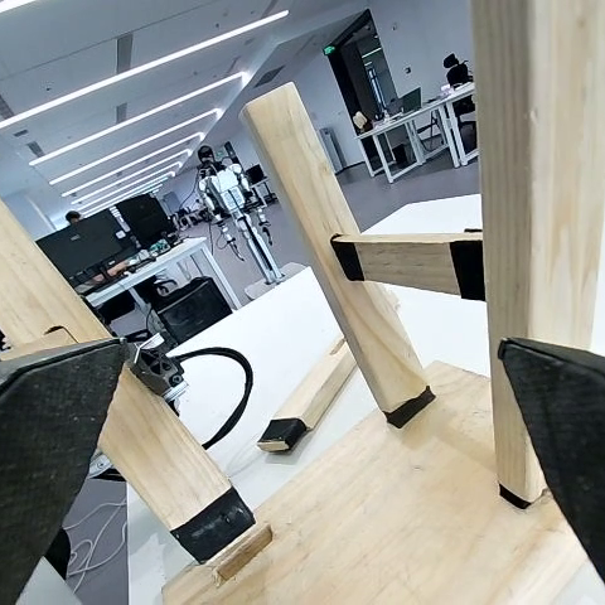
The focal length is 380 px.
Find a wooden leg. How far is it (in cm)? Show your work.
Position in the image: (291, 154)
Endpoints: (265, 95), (413, 415)
Span in the image = √((413 − 265)² + (415 − 95)²) = 353 px
Real span ≈ 22.2 cm
Depth = focal length × real span ÷ span in the image = 380 × 22.2 ÷ 353 = 23.9 cm
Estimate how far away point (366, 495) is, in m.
0.23
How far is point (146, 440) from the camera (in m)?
0.20
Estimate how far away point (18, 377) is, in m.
0.07
